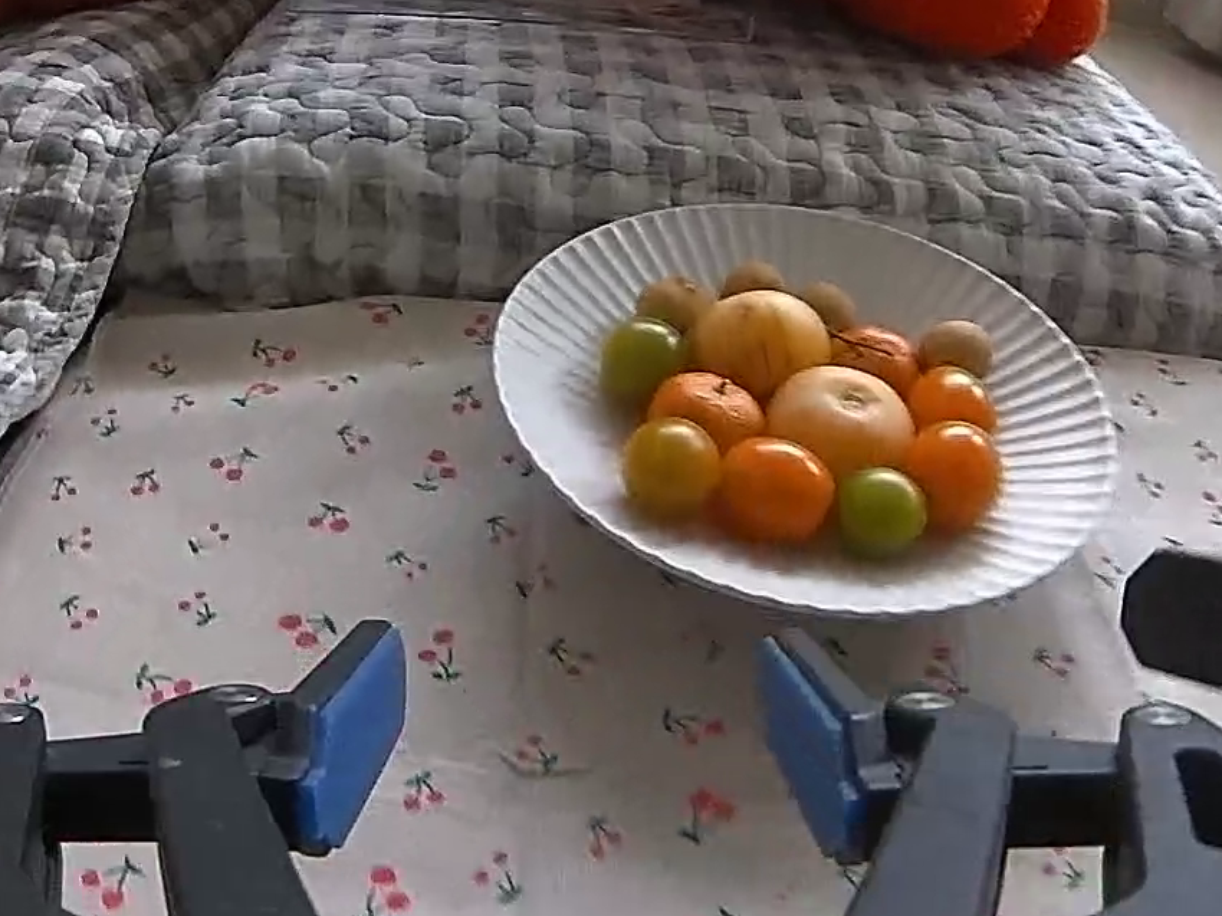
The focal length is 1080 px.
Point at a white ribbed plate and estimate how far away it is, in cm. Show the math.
Location: (1057, 440)
Endpoints: (499, 324), (1110, 495)
Size in the image = √((1110 - 499)² + (495 - 324)²) = 634 px
Physical size ≈ 20.8 cm
Distance = focal length · physical size / size in the image = 1080 · 20.8 / 634 = 35.4 cm
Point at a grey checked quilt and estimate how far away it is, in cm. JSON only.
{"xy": [354, 156], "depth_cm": 41.5}
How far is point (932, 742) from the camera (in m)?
0.09
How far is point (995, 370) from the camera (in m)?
0.38
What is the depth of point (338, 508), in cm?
34.6
